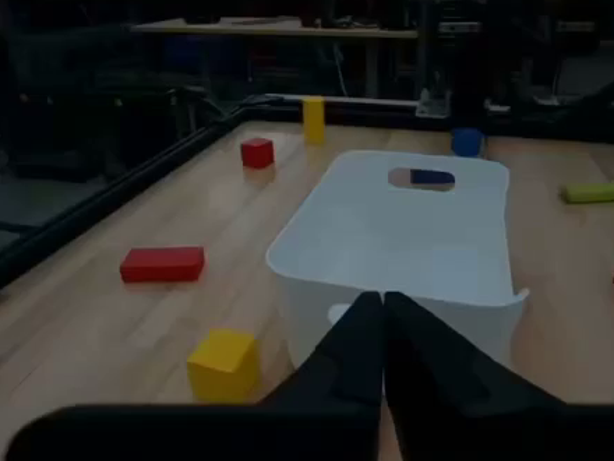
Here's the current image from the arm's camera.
Depth reading at point (350,120)?
Options: 6.7 feet | 2.4 feet | 4.0 feet | 11.1 feet
2.4 feet
Depth reading at point (362,299)?
Options: 0.3 feet | 0.2 feet
0.3 feet
Depth reading at point (96,157)?
Options: 2.0 feet | 4.2 feet | 8.7 feet | 18.1 feet
8.7 feet
Depth reading at point (31,30)?
Options: 4.6 feet | 10.1 feet | 47.7 feet | 21.9 feet
10.1 feet
Depth reading at point (219,281)?
Options: 1.8 feet | 3.9 feet | 1.2 feet | 2.6 feet
1.2 feet
Depth reading at point (242,84)?
Options: 11.8 feet | 20.6 feet
11.8 feet
Could you estimate how far point (109,171) is from the camera?
Options: 26.7 feet | 8.7 feet | 12.6 feet | 18.4 feet
8.7 feet
